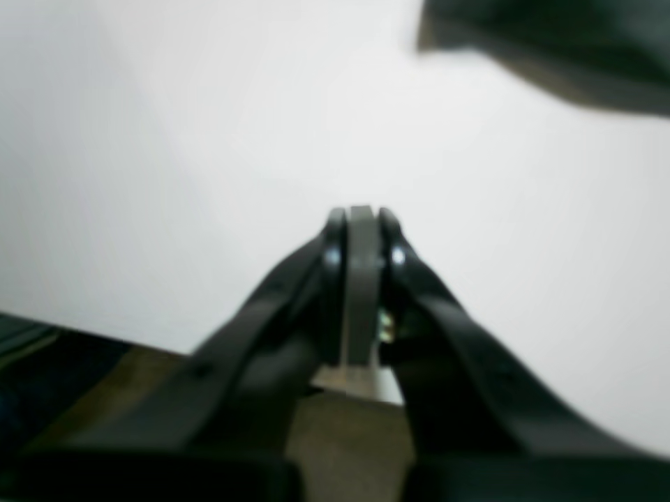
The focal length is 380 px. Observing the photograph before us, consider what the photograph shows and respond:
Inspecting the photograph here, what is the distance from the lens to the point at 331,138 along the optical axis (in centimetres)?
11.8

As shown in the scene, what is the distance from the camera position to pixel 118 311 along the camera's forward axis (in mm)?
143

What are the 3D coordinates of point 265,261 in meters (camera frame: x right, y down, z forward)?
(-0.023, 0.004, 0.127)

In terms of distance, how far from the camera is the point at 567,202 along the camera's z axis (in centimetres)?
10.5

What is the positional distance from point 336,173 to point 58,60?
0.11m

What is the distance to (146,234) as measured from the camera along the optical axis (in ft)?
0.45

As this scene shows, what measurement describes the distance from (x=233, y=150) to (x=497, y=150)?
81 millimetres

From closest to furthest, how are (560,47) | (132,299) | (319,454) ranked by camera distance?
(560,47)
(132,299)
(319,454)

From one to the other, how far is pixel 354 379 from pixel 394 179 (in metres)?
0.07

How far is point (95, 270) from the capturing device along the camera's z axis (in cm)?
14.3

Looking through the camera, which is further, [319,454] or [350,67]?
[319,454]

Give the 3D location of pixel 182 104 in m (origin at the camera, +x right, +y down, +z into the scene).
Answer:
(-0.050, -0.048, 0.127)

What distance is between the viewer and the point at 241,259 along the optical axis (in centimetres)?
12.9

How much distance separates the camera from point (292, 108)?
0.12 m

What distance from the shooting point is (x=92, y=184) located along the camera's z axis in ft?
0.45

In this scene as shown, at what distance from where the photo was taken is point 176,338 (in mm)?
139

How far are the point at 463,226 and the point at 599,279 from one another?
0.04 metres

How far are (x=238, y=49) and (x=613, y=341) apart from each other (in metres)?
0.15

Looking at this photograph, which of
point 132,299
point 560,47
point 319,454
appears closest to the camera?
point 560,47

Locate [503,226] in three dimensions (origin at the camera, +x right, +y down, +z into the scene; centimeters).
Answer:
(5.0, -0.7, 10.9)

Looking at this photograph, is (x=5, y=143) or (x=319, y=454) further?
(x=319, y=454)

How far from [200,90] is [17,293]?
4.30 inches

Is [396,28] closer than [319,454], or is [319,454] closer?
[396,28]
